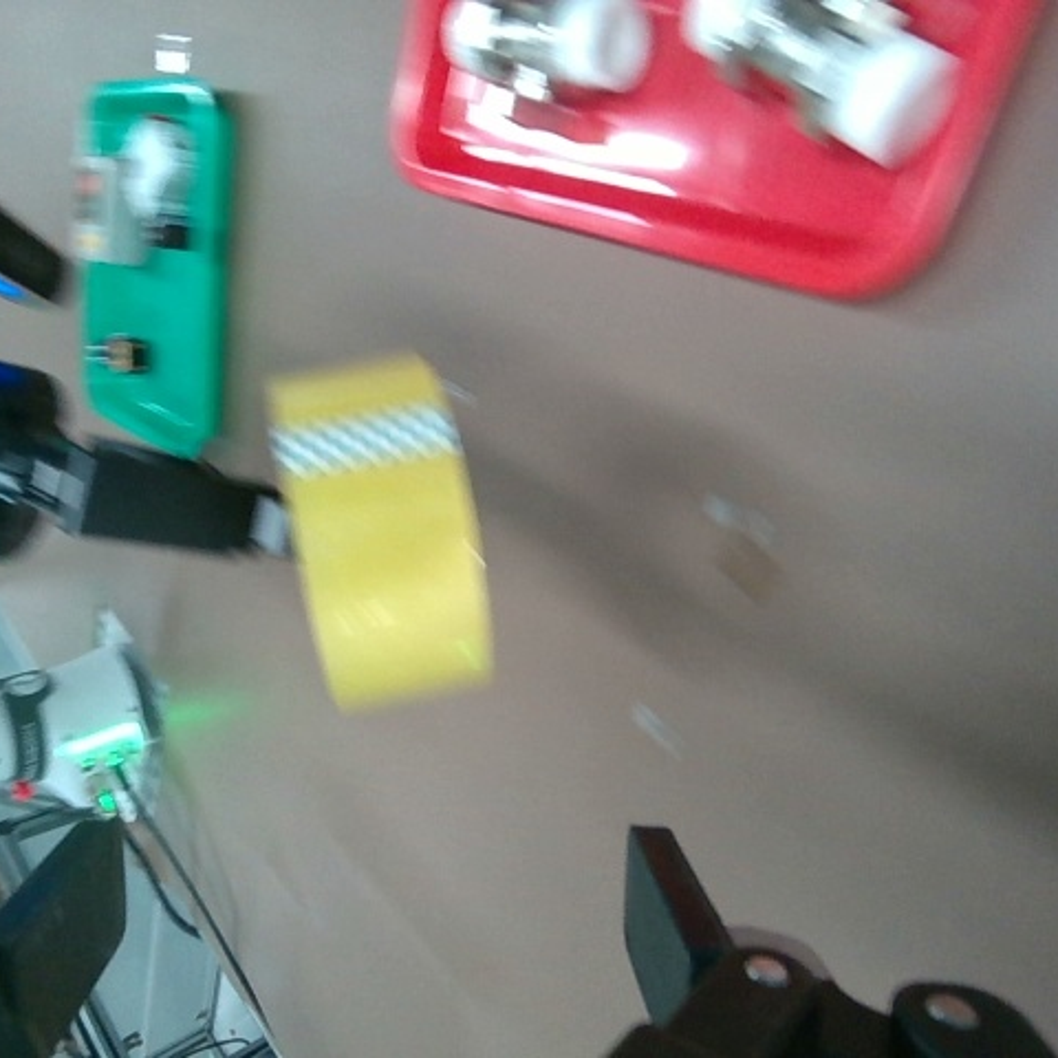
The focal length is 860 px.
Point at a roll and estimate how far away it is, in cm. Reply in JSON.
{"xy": [380, 532], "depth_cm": 26.3}
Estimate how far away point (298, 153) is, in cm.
65.7
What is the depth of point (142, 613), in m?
1.007
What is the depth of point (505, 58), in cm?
43.7
